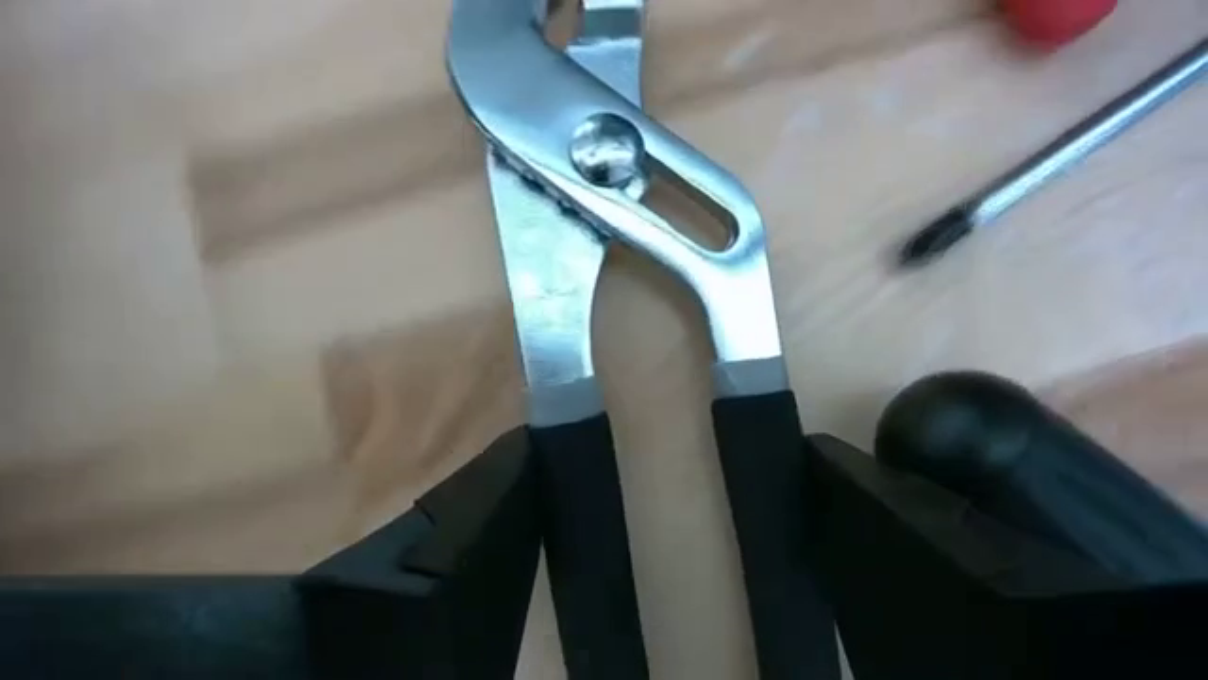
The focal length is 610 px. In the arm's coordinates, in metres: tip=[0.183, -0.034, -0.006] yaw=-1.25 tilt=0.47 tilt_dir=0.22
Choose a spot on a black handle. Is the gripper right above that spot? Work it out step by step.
Black handle: at (757, 425)
Going straight down, the gripper lands at: (665, 452)
Error right in the picture ≈ 0.012 m
Error up in the picture ≈ 0.004 m
Picture right, in the arm's axes = (cos(yaw), sin(yaw)) = (cos(-1.25), sin(-1.25)) = (0.315, -0.949)
Picture up, in the arm's axes = (-sin(yaw), cos(yaw)) = (0.949, 0.315)
Move = error right * picture right + error up * picture up = 0.012 * (0.315, -0.949) + 0.004 * (0.949, 0.315) = (0.008, -0.010) m
New position = tip + move = (0.183, -0.034) + (0.008, -0.010) = (0.191, -0.044) m
Distance to move = sqrt(0.008^2 + (-0.010)^2) = 0.013 m
Lined up (within 0.02 m)? 0.013 < 0.02, so yes
